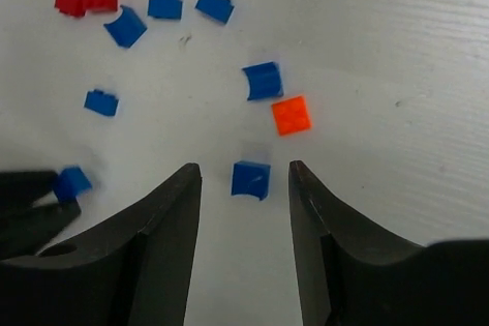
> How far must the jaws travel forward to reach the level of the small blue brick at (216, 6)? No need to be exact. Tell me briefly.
The small blue brick at (216, 6): 9 centimetres.
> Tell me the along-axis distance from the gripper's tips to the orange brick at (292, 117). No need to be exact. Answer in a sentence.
I'd say 4 centimetres.
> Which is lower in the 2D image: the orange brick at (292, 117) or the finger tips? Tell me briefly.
The finger tips are lower in the 2D image.
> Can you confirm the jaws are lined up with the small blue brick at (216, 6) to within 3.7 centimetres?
Yes
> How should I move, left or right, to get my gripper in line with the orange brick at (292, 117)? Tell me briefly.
Should be right.
